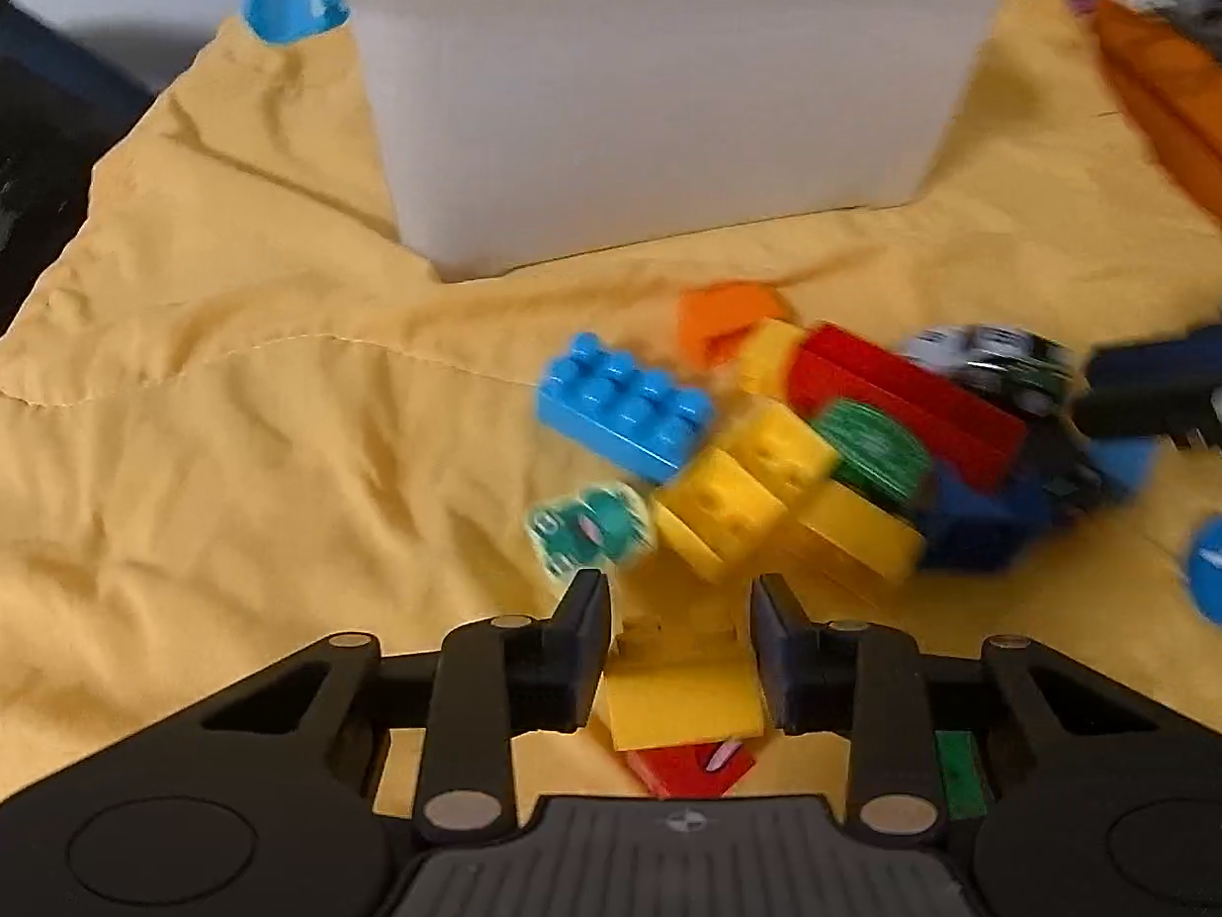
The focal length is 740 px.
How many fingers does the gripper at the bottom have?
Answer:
The gripper has two fingers.
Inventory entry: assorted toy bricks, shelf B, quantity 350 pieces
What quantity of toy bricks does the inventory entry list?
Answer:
350 pieces
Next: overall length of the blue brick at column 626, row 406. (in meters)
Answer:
Probably 0.047 metres.
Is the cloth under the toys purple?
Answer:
No, it's yellow.
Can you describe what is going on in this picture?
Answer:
A black two-fingered gripper is holding a yellow block above a wrinkled yellow cloth. A pile of colorful toy bricks and other small objects lies on the cloth. A white container stands behind them.
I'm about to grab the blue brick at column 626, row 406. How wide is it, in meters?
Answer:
Looks like 0.029 metres.
